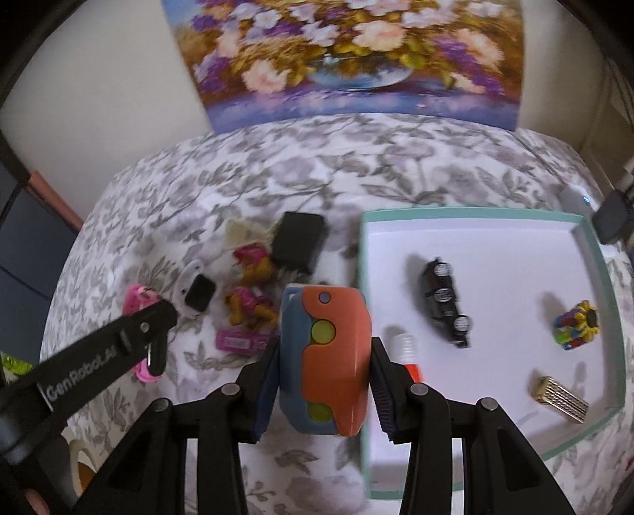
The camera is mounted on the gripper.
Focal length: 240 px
Operator: To grasp the blue-and-orange toy seen at <324, 326>, what opening width is needed? Round it.
Robot: 4 centimeters.
Operator: Which is nearer to the camera, would you say: the blue-and-orange toy seen at <324, 326> or the black toy car?
Robot: The blue-and-orange toy.
